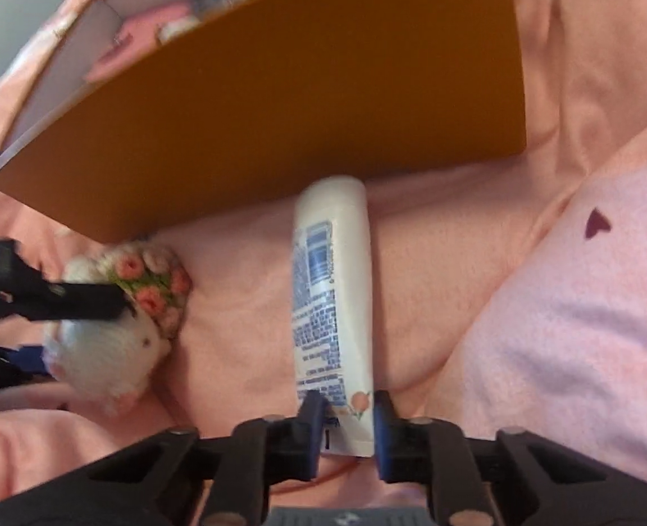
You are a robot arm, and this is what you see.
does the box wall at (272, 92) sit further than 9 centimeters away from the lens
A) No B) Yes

B

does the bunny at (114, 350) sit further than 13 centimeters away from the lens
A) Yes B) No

A

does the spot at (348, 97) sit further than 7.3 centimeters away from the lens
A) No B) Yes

B

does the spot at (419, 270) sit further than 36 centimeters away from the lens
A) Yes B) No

B

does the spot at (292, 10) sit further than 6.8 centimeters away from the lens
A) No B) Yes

B

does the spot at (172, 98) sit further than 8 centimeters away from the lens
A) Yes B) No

A

